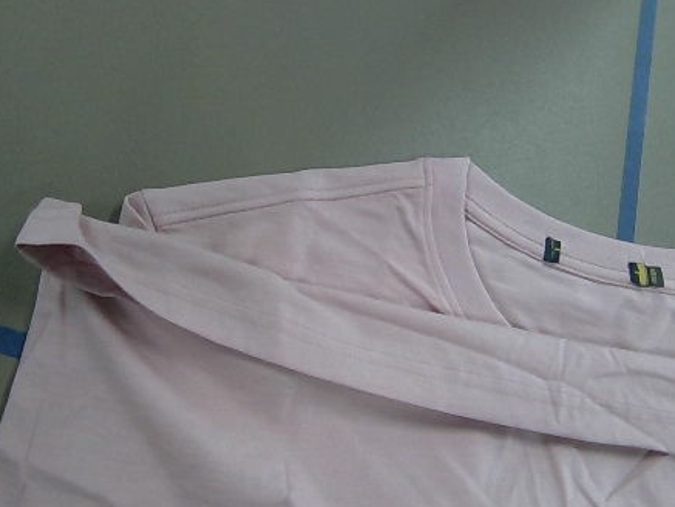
[request] distance from camera to the surface at <96, 425>?
(1) 43.9 centimetres (2) 27.1 centimetres
[reply] 2
[request] If you measured from the camera, would the surface at <226, 44> or the surface at <260, 461> be closer?
(1) the surface at <226, 44> (2) the surface at <260, 461>
[reply] 2
[request] Can you estimate how far the surface at <373, 343> is from the surface at <559, 223>?
(1) 16.4 centimetres (2) 11.6 centimetres
[reply] 2
[request] I'm checking: the surface at <373, 343> further than 40 centimetres from the camera?
(1) No (2) Yes
[reply] 1
[request] The surface at <559, 223> — depth?
(1) 35.3 centimetres (2) 60.5 centimetres (3) 20.7 centimetres
[reply] 1
